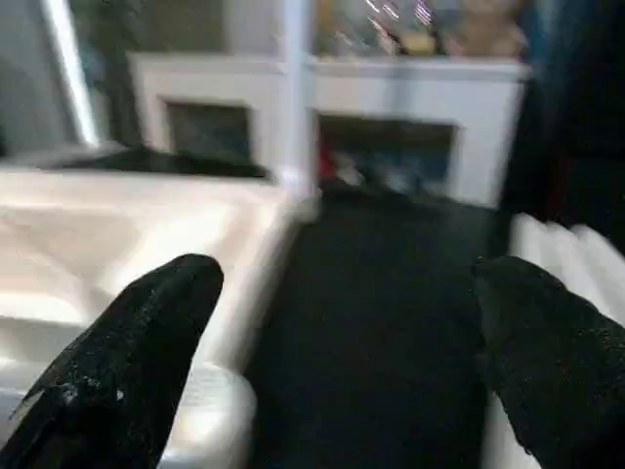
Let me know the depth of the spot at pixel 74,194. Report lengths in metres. In this image, the depth of the spot at pixel 74,194 is roughly 0.572 metres.
